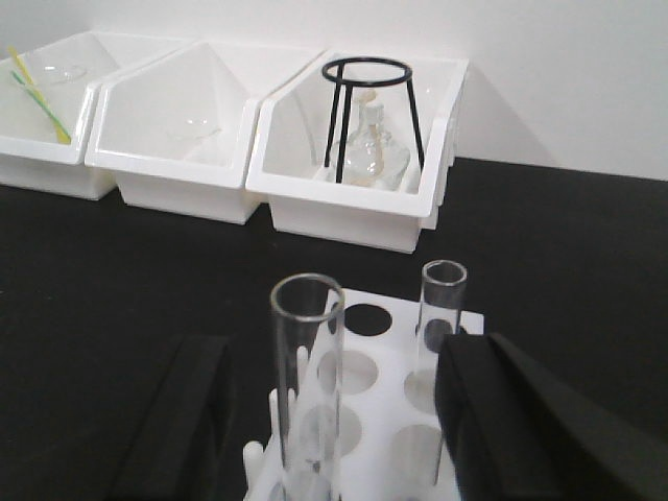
**Question:** From where this photo was taken, how far away is the spot at pixel [266, 117]?
**Answer:** 44 cm

**Question:** Let me know the depth of the spot at pixel [212, 434].
**Answer:** 9 cm

**Question:** Estimate the true distance between the spot at pixel [649, 463] and the spot at pixel [212, 434].
**Answer:** 7 cm

**Question:** How far from the camera would you say the spot at pixel [468, 220] is?
**Answer:** 49 cm

**Question:** I'd like the distance from the camera to the spot at pixel [99, 239].
**Answer:** 47 cm

**Question:** please estimate depth for the spot at pixel [547, 236]
**Answer:** 47 cm

**Question:** Answer this for the image: the spot at pixel [649, 463] closer to the camera than the spot at pixel [68, 157]? (Y/N)
**Answer:** Y

